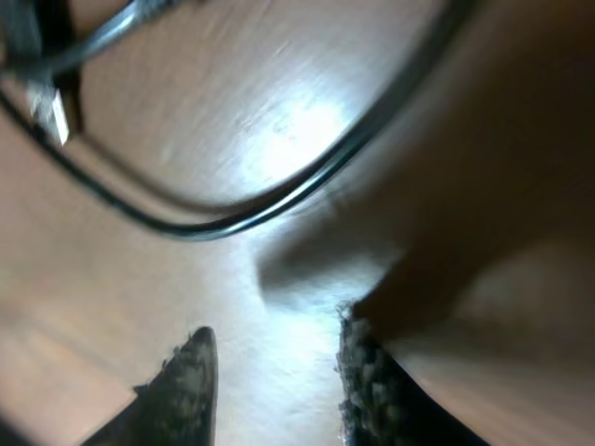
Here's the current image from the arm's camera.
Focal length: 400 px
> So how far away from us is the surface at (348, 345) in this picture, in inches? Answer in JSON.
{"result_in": 3.8}
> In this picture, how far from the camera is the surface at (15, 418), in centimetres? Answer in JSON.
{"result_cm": 30.4}
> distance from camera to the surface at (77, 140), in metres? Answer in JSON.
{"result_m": 0.108}
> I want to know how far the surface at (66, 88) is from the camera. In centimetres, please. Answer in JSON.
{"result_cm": 9.9}
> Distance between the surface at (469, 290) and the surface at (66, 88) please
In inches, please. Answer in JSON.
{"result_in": 4.2}
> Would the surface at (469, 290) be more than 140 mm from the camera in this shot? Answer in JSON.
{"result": false}
